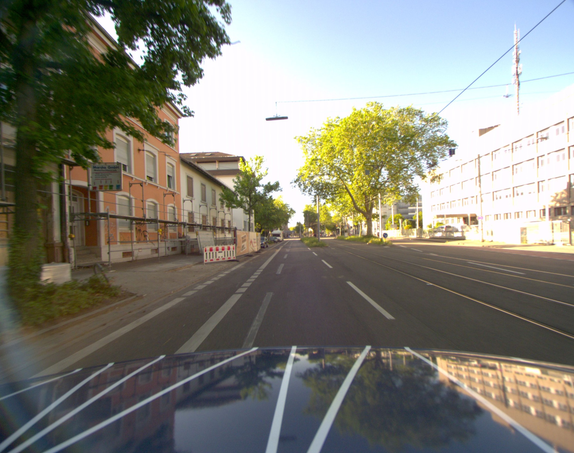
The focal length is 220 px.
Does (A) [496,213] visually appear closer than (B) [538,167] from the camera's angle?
No

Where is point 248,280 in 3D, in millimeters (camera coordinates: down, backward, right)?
(2074, -8374, -1475)

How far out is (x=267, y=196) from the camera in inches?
887

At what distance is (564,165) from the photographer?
1413 inches

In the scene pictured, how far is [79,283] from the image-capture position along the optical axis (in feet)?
25.7

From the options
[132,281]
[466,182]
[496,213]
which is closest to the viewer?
[132,281]

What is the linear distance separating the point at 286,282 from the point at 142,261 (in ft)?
33.4

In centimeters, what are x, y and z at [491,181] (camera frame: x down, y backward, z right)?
(-1041, -4989, 4774)

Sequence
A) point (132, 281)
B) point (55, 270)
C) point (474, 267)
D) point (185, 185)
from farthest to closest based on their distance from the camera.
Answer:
1. point (185, 185)
2. point (474, 267)
3. point (132, 281)
4. point (55, 270)

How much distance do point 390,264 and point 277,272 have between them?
5.80 m

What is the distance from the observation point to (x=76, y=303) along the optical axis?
16.0ft

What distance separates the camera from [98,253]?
35.5ft

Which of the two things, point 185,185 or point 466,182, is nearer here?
point 185,185

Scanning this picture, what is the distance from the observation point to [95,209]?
10956 millimetres

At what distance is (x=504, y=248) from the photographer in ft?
57.6

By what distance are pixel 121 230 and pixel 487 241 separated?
110ft

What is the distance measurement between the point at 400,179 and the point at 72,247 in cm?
3468

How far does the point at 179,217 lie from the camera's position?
18.2 m

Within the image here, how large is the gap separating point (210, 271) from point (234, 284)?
365 cm

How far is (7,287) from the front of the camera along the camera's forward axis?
475cm

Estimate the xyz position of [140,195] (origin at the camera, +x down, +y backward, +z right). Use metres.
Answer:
(-1.87, -13.89, -8.95)

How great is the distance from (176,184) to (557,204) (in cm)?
5894

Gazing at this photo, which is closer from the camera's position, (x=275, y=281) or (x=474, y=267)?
(x=275, y=281)
